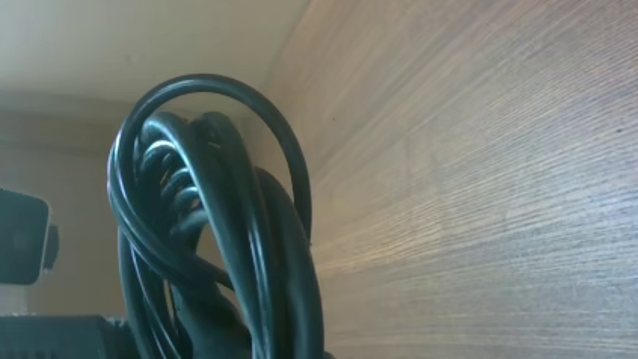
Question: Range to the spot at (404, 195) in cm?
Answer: 41.8 cm

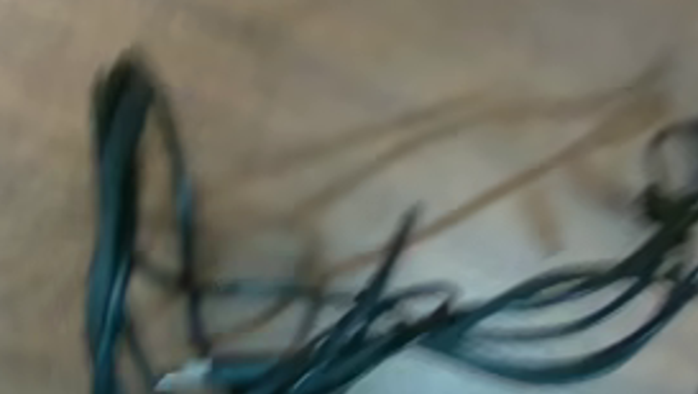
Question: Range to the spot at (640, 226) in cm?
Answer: 33.1 cm

